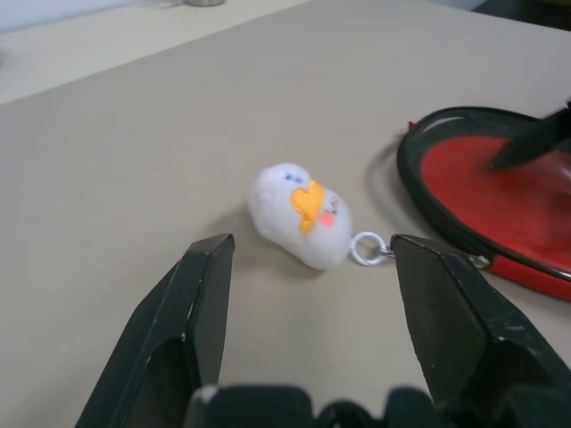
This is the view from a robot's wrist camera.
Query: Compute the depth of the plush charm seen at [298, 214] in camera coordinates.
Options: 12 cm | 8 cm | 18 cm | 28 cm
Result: 18 cm
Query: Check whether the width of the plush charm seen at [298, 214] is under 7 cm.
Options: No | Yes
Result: Yes
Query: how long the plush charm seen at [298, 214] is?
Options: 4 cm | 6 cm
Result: 6 cm
